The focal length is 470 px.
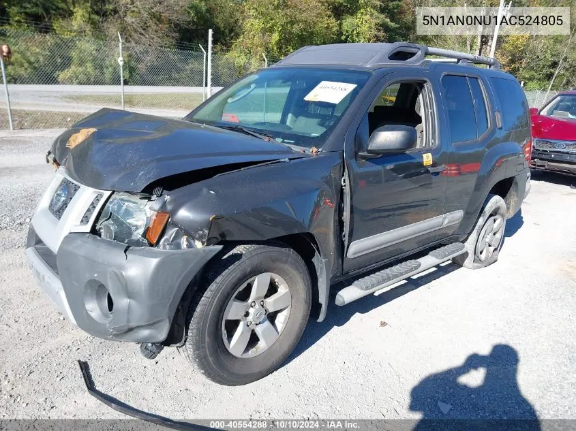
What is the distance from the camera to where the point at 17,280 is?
3865 millimetres

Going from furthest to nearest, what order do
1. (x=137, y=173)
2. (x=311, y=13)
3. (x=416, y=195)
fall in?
1. (x=311, y=13)
2. (x=416, y=195)
3. (x=137, y=173)

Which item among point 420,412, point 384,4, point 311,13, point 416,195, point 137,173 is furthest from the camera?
point 384,4

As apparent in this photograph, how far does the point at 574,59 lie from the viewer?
34969mm

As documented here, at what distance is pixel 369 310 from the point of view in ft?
13.2

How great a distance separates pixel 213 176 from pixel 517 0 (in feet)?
125

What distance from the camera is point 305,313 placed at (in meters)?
3.10

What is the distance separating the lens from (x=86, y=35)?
82.5 ft

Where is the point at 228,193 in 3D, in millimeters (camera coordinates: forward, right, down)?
(2496, -320, -120)

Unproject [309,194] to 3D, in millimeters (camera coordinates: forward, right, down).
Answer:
(2854, 133, -129)

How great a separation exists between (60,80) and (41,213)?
1798 cm

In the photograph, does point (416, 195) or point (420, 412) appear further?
point (416, 195)

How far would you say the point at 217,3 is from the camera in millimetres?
32344

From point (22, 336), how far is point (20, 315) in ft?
0.90

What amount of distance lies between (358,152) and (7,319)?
2757 millimetres

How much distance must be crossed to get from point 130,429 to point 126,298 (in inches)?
29.7

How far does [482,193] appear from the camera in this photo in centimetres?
456

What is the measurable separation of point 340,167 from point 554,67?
41.3 metres

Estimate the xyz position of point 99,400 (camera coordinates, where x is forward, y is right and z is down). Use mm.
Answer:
(2709, -1092, 1072)

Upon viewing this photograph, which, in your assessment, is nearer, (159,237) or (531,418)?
(159,237)

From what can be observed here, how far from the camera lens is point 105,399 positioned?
8.89ft

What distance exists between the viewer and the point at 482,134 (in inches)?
174
